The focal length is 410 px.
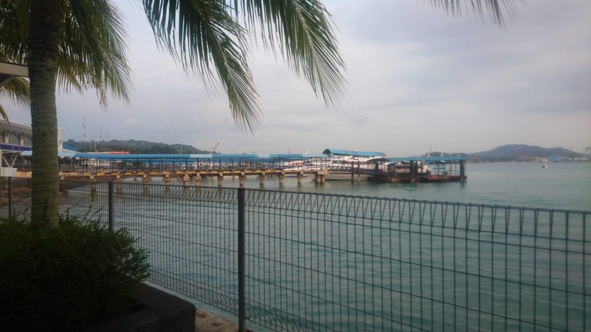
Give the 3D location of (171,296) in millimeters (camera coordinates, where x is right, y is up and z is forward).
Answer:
(-1142, -1205, 3816)

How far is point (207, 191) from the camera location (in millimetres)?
4168

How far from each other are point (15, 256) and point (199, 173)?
1836 inches

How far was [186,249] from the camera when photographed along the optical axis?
4.89m

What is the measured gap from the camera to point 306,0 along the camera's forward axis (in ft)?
11.7

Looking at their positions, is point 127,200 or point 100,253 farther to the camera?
point 127,200

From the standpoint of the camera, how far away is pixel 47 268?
3146 mm

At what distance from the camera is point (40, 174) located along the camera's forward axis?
13.5 ft

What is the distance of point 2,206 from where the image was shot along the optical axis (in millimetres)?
8547

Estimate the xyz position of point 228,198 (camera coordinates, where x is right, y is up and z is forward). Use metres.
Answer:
(-0.66, -0.32, 4.05)

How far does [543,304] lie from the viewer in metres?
5.40

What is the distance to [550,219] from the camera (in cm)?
216

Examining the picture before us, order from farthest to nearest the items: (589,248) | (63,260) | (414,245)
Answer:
(414,245) → (589,248) → (63,260)

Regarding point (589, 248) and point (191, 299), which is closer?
point (589, 248)

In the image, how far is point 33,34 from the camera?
168 inches

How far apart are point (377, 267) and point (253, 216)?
4111 millimetres

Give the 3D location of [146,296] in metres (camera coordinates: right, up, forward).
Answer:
(-1.39, -1.21, 3.85)

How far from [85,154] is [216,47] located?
5185 centimetres

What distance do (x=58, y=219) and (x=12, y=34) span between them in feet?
12.5

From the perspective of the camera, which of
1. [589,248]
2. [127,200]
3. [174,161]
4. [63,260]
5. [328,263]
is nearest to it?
[63,260]

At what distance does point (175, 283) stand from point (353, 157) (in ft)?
231

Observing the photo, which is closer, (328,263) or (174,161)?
(328,263)

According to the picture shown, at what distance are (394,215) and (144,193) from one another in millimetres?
8701
